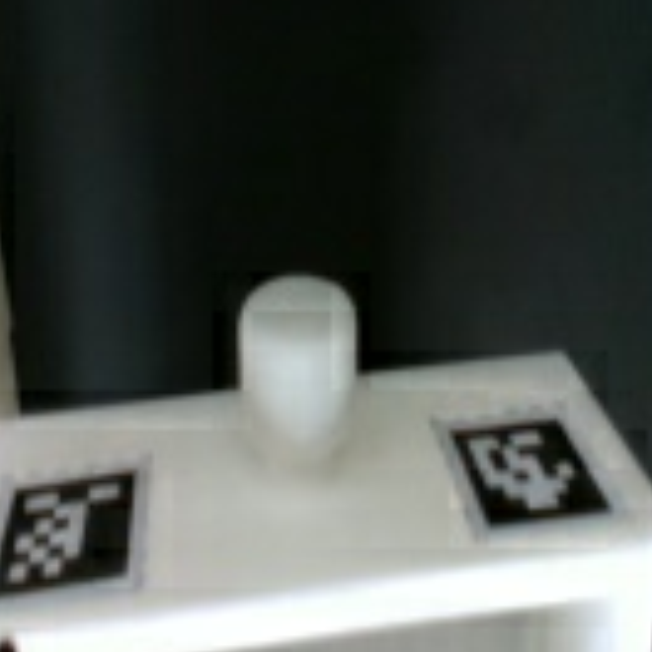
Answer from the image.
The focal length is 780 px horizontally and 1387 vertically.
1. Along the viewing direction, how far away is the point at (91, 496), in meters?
0.127 meters
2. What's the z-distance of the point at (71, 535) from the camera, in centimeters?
12.1 centimeters
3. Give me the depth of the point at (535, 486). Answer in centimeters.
12.7 centimeters
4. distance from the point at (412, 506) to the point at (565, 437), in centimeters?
3.0 centimeters
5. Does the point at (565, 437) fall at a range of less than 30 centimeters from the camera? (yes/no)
yes
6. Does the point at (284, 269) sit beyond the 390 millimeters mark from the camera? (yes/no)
no
